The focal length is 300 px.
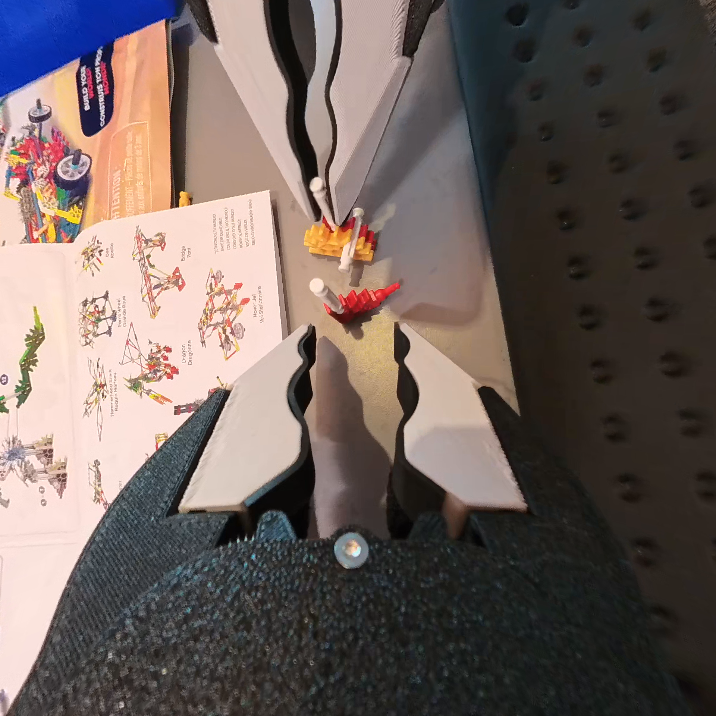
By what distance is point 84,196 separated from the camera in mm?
209

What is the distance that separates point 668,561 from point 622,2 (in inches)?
9.26

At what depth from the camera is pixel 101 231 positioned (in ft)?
0.61

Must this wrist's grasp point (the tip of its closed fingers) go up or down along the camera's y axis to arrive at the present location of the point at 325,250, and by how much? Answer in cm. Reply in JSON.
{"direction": "up", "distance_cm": 4.5}

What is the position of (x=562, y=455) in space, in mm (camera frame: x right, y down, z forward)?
(82, 39, 121)

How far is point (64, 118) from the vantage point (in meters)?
0.22

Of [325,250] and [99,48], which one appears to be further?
[99,48]

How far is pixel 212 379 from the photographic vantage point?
16.5 centimetres

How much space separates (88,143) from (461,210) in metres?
0.27

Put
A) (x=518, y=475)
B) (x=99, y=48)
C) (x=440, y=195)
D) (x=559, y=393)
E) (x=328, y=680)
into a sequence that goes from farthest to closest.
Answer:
(x=99, y=48) → (x=440, y=195) → (x=559, y=393) → (x=518, y=475) → (x=328, y=680)

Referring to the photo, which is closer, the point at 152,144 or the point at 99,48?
the point at 152,144

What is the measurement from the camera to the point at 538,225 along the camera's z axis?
0.436 ft

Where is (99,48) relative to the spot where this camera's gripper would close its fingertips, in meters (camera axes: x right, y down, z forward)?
(-0.203, -0.228, 0.084)

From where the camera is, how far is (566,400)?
12.2 centimetres

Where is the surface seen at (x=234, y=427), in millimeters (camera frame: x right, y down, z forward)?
(-33, 18, 79)

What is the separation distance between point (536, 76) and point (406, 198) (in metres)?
0.08

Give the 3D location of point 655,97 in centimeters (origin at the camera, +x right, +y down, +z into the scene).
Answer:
(12.7, -11.1, 12.8)

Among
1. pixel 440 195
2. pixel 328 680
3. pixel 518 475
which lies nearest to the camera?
pixel 328 680

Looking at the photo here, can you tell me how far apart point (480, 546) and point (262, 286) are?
157 mm

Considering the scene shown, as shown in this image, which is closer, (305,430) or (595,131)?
(305,430)

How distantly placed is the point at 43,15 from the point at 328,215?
280 mm

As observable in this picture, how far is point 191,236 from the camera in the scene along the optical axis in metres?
0.18

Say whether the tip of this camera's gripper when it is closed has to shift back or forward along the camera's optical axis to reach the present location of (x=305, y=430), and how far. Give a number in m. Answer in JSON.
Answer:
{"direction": "back", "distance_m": 0.073}

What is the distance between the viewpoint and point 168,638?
4.2cm

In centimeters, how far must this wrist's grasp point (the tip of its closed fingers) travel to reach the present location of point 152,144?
18.7

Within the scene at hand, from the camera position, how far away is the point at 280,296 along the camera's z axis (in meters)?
0.17
